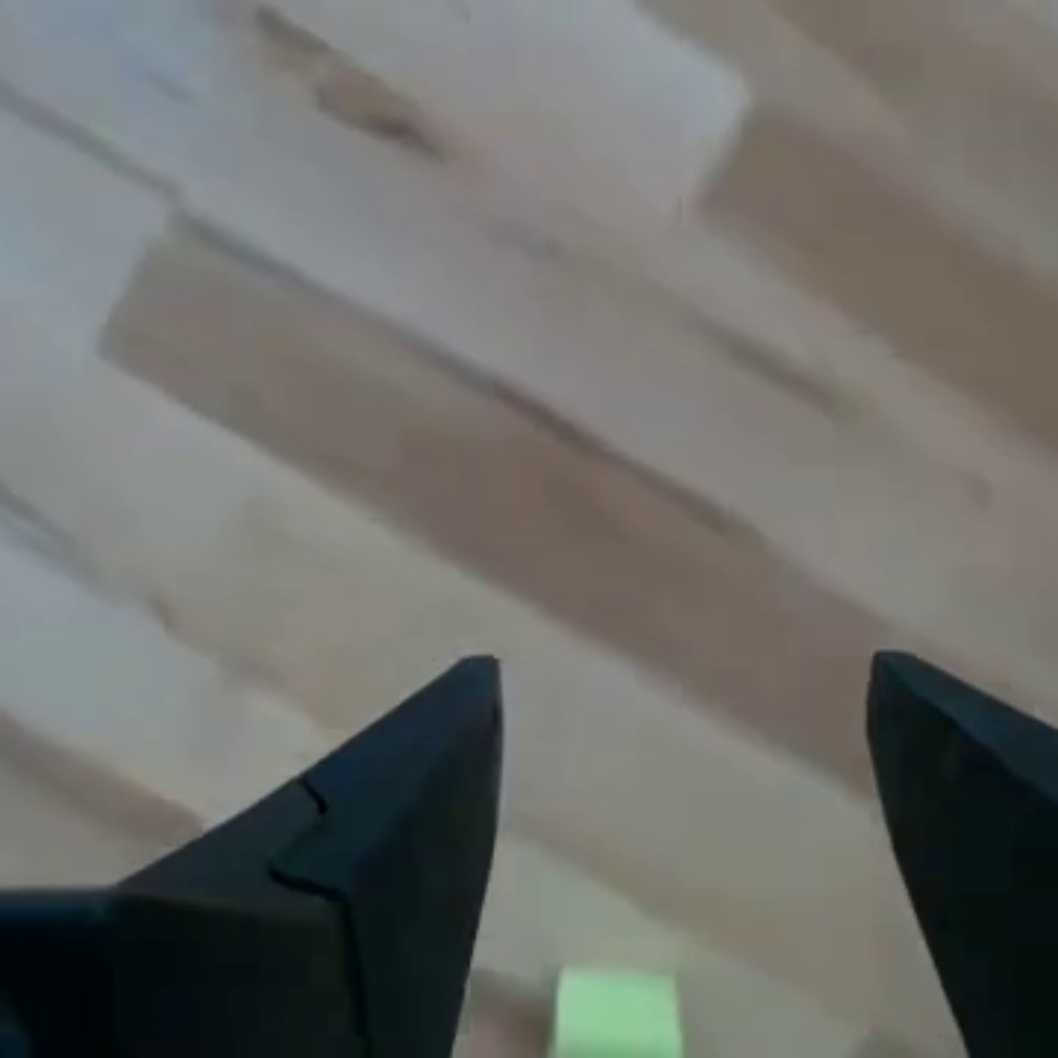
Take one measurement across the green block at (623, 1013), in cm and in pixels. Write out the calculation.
Actual span ~ 3.0 cm
Opposite edges: (556, 1013), (677, 1013)
Span in pixels = 677 - 556 = 121 px
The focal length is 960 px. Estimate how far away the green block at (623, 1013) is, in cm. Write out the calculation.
Distance = focal length * actual span / span in pixels = 960 * 3.0 / 121 = 23.8 cm
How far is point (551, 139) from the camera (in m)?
0.218
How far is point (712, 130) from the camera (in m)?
0.219
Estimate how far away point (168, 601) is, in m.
0.228
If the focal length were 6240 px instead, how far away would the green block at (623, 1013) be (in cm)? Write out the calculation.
Distance = focal length * actual span / span in pixels = 6240 * 3.0 / 121 = 154.7 cm
